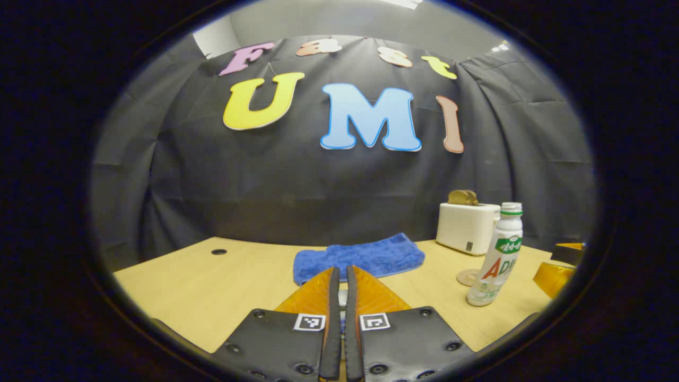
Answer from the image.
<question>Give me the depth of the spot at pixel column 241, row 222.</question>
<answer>Approximately 579 mm.</answer>
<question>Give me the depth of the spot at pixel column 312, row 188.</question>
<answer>Approximately 579 mm.</answer>
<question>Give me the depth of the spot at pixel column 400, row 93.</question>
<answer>Approximately 549 mm.</answer>
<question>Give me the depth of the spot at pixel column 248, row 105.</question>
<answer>Approximately 554 mm.</answer>
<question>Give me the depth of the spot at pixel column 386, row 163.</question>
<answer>Approximately 579 mm.</answer>
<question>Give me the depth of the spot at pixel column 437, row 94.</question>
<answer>Approximately 561 mm.</answer>
